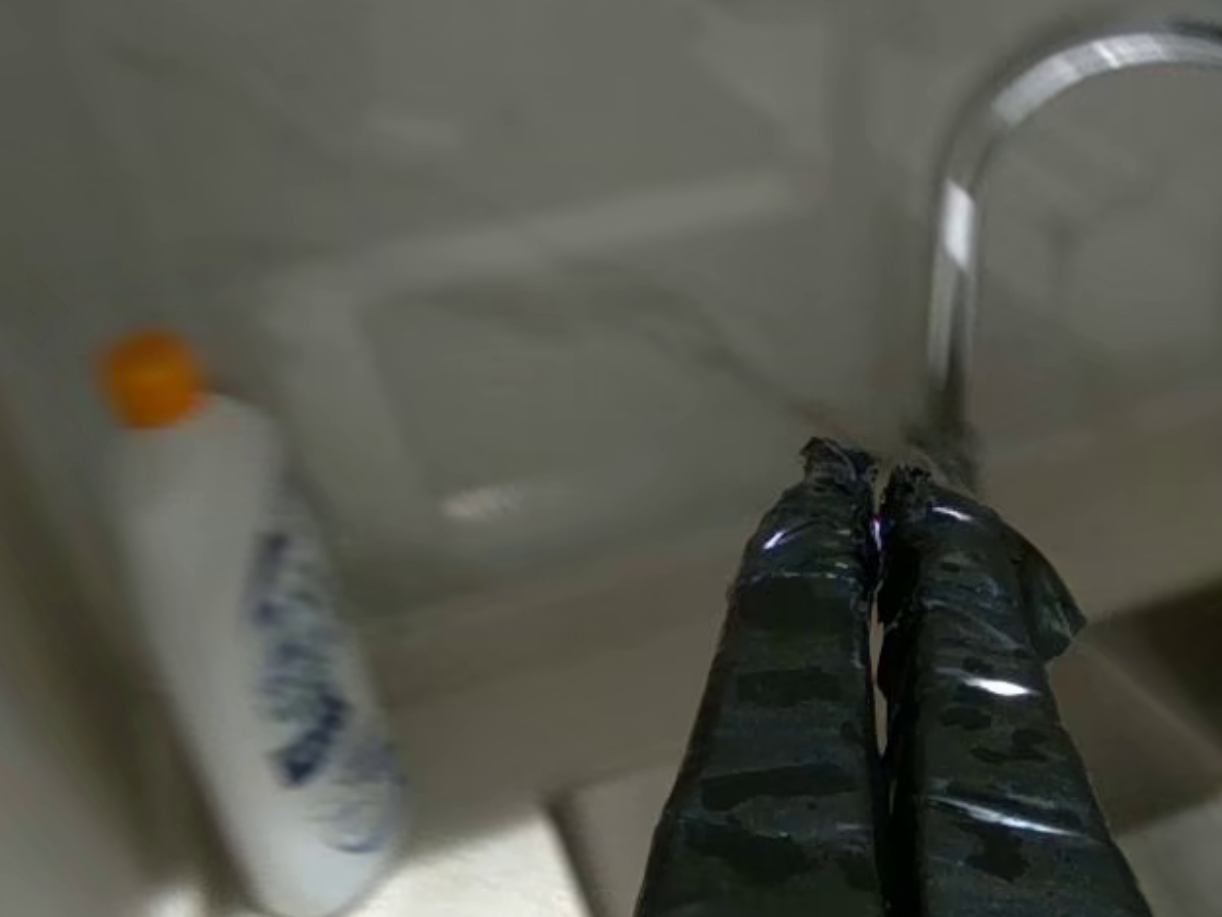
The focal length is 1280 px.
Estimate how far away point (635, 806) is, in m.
0.64
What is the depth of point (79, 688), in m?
0.54
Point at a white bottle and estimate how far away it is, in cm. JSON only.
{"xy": [257, 655], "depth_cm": 48.6}
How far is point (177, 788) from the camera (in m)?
0.58
